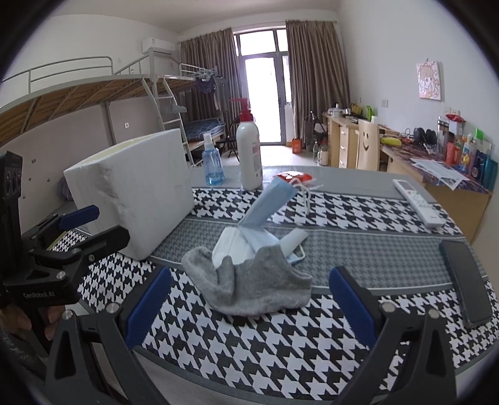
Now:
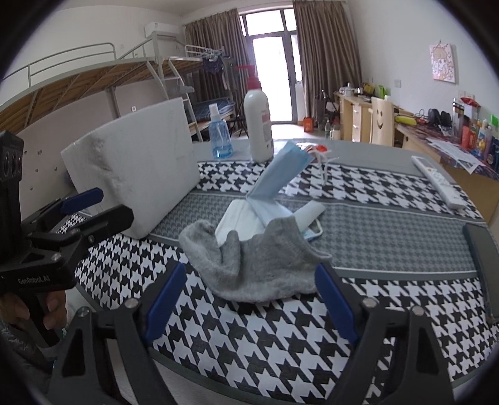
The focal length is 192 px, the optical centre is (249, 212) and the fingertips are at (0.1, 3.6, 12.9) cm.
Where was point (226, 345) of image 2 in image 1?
[224, 352]
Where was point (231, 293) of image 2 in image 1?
[227, 309]
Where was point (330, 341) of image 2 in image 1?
[311, 347]
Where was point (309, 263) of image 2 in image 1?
[293, 283]
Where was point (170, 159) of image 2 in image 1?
[168, 187]
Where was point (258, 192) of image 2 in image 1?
[248, 221]
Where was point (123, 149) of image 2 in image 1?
[127, 177]
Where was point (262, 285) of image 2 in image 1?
[253, 301]
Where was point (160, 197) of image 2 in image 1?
[159, 222]
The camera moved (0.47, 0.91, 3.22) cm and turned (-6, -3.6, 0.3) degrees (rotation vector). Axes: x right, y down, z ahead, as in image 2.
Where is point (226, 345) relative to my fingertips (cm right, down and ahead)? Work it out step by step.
Match in image 1: (224, 352)
Lens distortion: too large to triangulate
Estimated depth: about 12.4 cm
Right of the camera: about -1.9 cm
Down from the camera: about 10.5 cm
Offset = (right, down, depth) - fingertips = (-1.9, 10.5, 12.4) - (0.1, 3.6, 12.9) = (-2.0, 6.9, -0.5) cm
Between the fingers? no
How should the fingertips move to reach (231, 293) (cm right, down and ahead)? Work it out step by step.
Match in image 1: (227, 309)
Lens distortion: small
Without the rotation = (227, 309) rotated by (6, 3.6, -0.3) degrees = (240, 285)
Parallax in x = 240 - 231 = 9 px, too small to triangulate
Estimated depth: about 14.4 cm
Right of the camera: about -1.5 cm
Down from the camera: about 6.6 cm
Offset = (right, down, depth) - fingertips = (-1.5, 6.6, 14.4) - (0.1, 3.6, 12.9) = (-1.6, 3.0, 1.5) cm
Between the fingers? no
